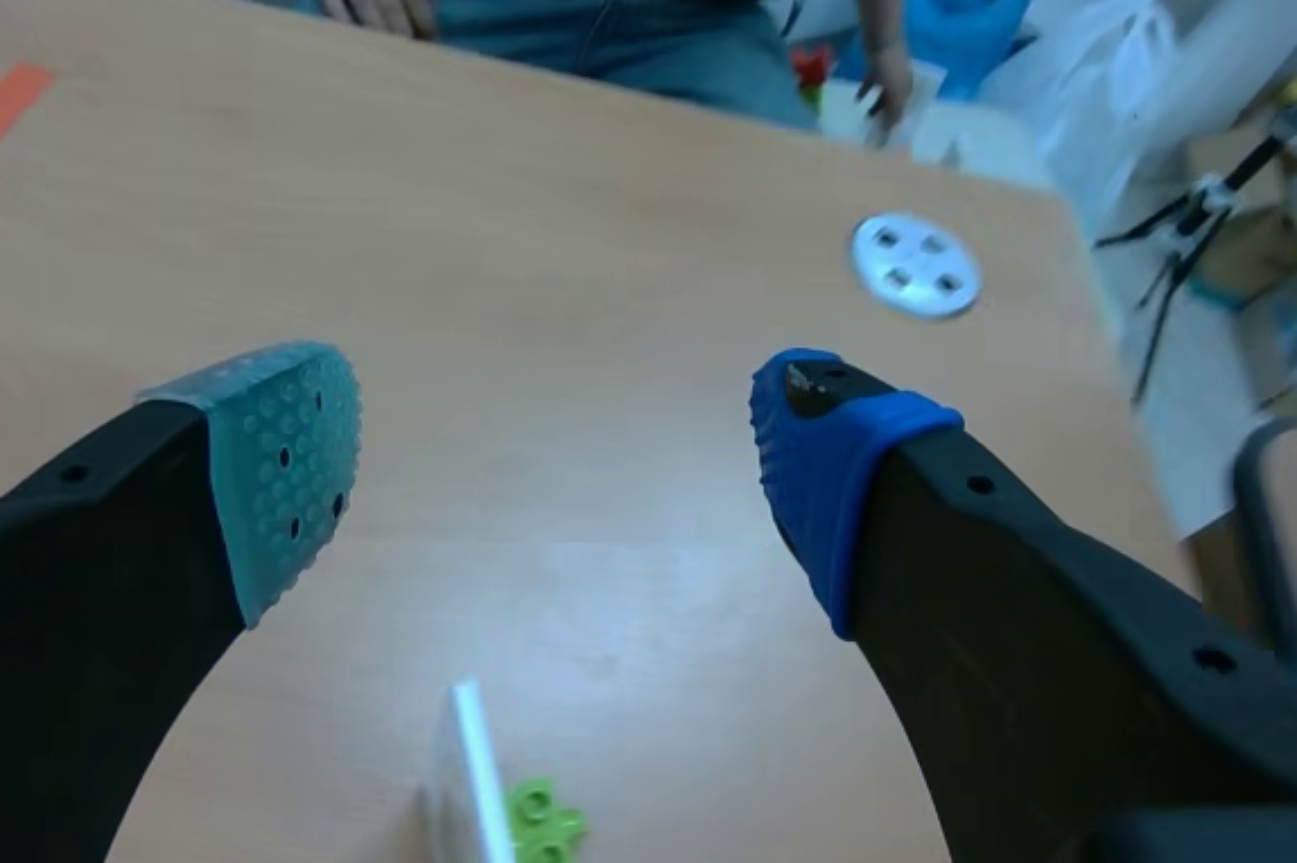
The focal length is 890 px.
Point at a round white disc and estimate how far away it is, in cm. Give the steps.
Location: (918, 263)
Edge pixels: (853, 239), (977, 293)
Span in pixels = sqrt((977 - 853)**2 + (293 - 239)**2) = 135 px
Real span ~ 7.9 cm
Distance from the camera = focal length * real span / span in pixels = 890 * 7.9 / 135 = 52.1 cm
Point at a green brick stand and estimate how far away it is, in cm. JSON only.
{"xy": [541, 832], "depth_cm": 27.6}
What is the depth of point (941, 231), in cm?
53.8
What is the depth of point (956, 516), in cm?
8.4
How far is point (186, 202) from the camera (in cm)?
41.8
